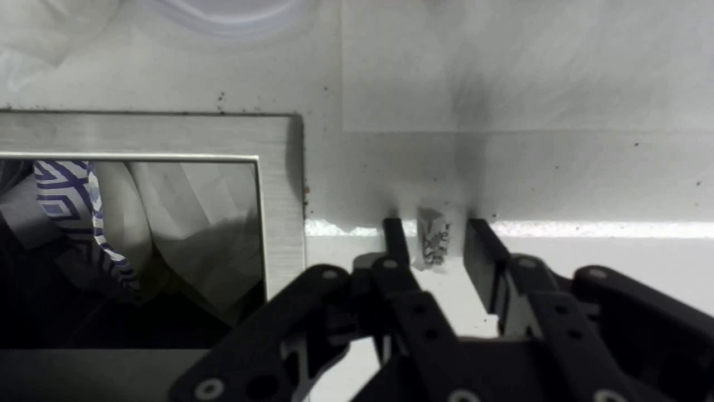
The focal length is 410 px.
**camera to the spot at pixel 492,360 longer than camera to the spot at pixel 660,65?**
No.

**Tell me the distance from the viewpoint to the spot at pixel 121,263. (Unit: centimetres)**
~32.6cm.

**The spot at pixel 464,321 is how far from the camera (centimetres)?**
~19.1cm.

